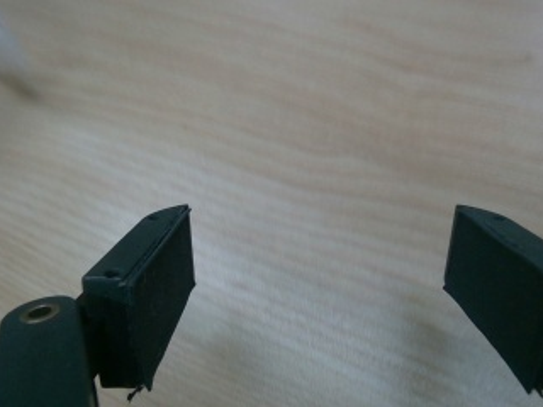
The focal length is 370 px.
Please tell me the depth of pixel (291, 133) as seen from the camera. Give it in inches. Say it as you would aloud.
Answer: six inches
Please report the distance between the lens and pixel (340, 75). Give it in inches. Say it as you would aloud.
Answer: seven inches
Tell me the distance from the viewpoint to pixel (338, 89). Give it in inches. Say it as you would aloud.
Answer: seven inches
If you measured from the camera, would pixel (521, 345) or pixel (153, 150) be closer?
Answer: pixel (521, 345)
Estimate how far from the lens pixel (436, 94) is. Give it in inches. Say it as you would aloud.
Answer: seven inches
